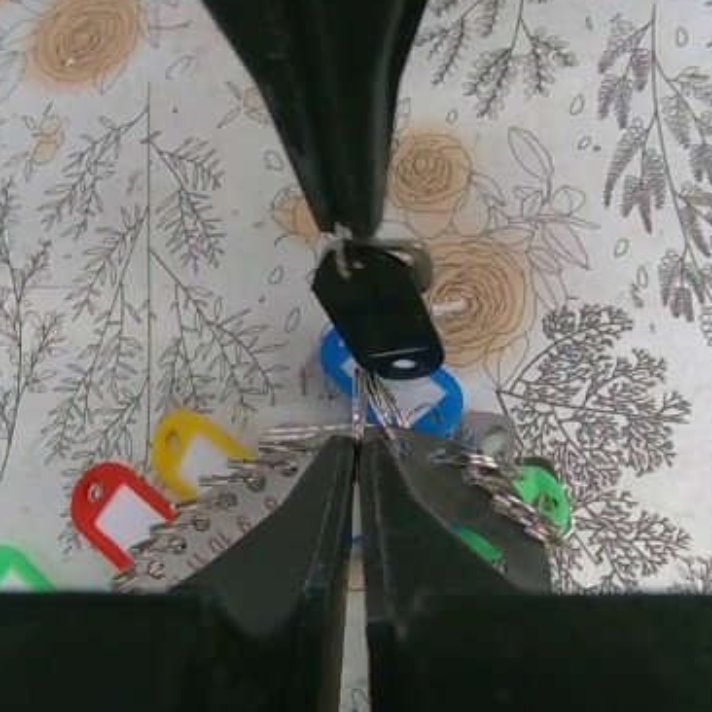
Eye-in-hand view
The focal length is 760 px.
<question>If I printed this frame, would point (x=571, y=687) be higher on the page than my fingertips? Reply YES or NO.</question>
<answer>NO.</answer>
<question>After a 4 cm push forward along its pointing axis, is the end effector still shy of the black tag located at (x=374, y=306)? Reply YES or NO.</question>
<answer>NO.</answer>
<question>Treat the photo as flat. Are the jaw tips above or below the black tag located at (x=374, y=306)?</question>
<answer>Below.</answer>
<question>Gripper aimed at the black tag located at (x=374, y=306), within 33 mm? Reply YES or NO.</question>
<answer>YES.</answer>
